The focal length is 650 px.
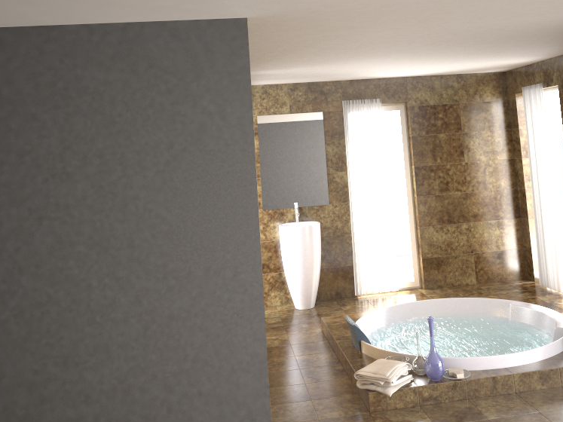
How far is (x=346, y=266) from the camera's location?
304 inches

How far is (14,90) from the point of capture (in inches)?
140

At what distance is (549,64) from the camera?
667cm

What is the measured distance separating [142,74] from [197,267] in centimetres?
111

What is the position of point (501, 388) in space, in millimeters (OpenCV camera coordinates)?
(1479, 1164, 4615)

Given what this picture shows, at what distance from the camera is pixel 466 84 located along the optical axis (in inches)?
303

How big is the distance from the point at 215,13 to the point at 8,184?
1.43 m

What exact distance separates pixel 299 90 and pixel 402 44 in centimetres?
262

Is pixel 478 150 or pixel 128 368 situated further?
pixel 478 150

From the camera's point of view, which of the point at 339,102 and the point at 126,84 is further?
the point at 339,102

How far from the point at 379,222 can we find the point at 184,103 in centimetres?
443

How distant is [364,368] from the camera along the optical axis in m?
4.69

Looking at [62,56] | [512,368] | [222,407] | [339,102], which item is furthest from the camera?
[339,102]

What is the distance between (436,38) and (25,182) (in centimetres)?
307

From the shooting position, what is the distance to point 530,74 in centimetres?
710

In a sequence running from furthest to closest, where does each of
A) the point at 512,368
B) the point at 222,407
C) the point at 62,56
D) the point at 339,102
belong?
the point at 339,102 → the point at 512,368 → the point at 222,407 → the point at 62,56

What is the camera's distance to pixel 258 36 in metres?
4.28

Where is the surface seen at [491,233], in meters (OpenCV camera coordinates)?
(2.50, 0.26, 7.87)

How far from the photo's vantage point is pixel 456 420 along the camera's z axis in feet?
14.1

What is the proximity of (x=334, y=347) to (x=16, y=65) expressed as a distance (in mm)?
3527

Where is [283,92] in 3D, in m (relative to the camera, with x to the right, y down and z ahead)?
(0.01, -1.37, 7.49)

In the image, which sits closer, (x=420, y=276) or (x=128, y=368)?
(x=128, y=368)

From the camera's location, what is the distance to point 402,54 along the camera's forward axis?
5.63 meters
